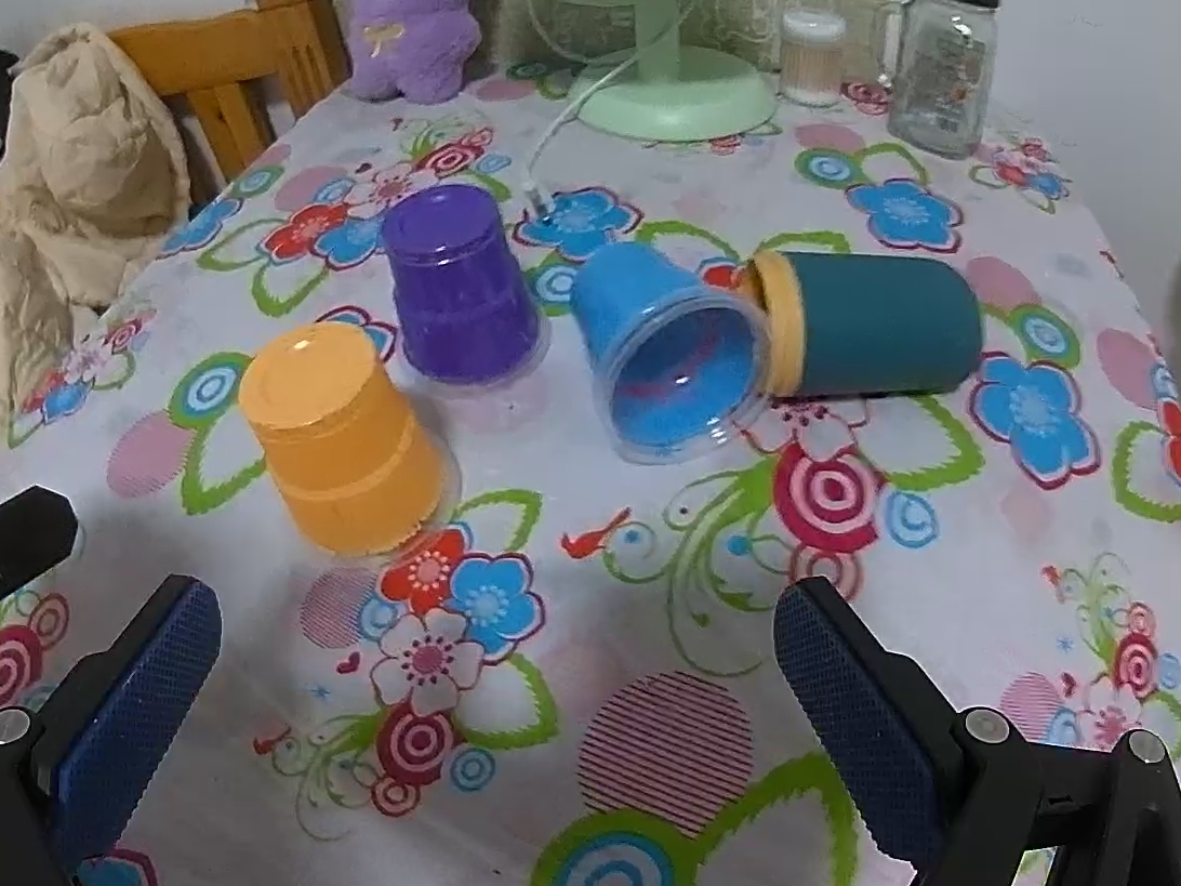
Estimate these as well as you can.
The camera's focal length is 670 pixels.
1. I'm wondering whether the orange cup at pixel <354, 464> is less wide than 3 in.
yes
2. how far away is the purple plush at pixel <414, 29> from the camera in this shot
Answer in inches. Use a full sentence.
The camera is separated from the purple plush at pixel <414, 29> by 20.9 in.
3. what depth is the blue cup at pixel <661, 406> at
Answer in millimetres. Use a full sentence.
In camera coordinates, the blue cup at pixel <661, 406> has a depth of 286 mm.
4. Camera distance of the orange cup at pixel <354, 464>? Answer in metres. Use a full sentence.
In camera coordinates, the orange cup at pixel <354, 464> has a depth of 0.229 m.
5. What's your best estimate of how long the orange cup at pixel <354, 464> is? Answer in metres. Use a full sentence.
From one end to the other, the orange cup at pixel <354, 464> is roughly 0.091 m.
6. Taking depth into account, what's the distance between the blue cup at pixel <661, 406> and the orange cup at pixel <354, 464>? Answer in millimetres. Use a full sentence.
The distance separating the blue cup at pixel <661, 406> and the orange cup at pixel <354, 464> is roughly 136 mm.
